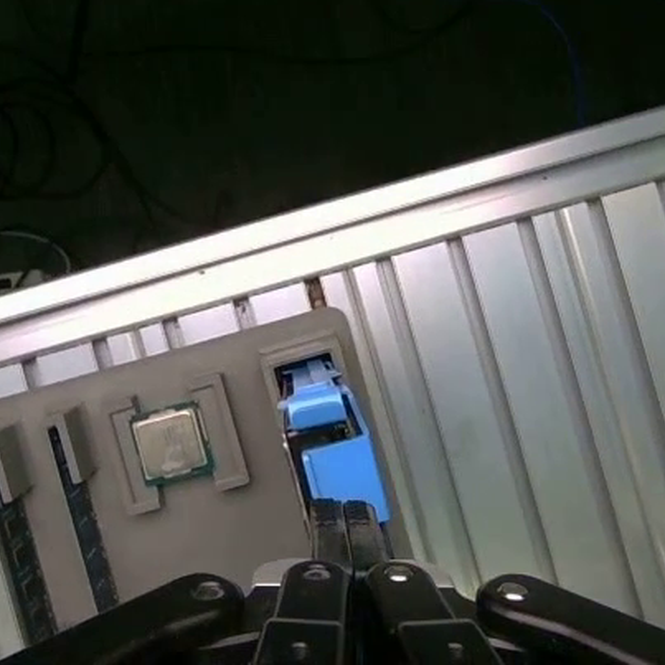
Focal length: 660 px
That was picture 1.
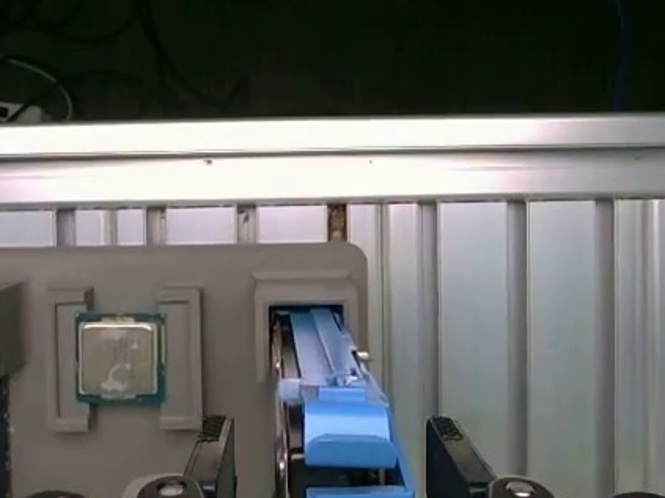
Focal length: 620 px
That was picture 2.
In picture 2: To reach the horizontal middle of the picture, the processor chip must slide right.
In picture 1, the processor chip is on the left.
